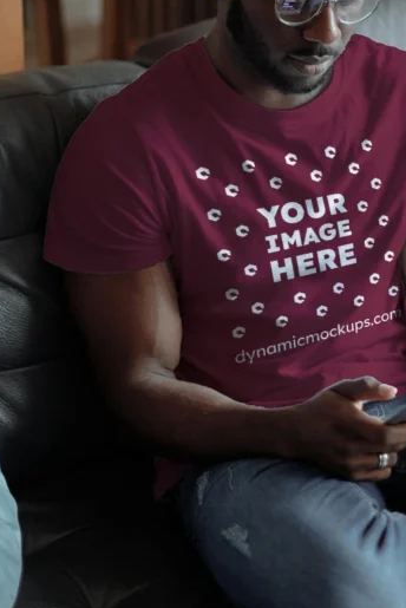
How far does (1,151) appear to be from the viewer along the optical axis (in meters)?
1.84

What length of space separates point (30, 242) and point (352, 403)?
0.49 metres

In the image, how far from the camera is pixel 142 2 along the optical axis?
418 cm

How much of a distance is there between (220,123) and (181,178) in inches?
3.5

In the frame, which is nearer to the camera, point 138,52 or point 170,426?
point 170,426

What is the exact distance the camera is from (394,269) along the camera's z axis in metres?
1.90

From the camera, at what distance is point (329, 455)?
1.64 m

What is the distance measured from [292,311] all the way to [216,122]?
0.25 metres

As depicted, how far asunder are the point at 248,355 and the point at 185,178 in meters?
0.23

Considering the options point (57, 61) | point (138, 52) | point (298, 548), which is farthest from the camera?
point (57, 61)

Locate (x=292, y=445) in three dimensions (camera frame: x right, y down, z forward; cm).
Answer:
(10, 16, 166)

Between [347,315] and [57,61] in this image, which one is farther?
[57,61]

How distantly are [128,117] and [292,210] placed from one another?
0.23 m

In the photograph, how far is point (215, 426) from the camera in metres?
1.69

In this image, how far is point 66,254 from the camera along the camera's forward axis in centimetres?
177

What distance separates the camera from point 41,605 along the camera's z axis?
1671mm

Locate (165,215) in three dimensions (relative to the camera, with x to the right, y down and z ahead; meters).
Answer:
(-0.04, -0.10, 1.75)

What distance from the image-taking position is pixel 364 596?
1.57 metres

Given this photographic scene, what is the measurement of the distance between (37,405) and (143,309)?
223 mm

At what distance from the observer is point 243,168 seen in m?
1.79

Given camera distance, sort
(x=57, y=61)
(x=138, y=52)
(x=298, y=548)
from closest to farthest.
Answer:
(x=298, y=548) < (x=138, y=52) < (x=57, y=61)

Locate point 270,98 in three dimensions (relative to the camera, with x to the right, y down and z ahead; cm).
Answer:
(8, -25, 181)
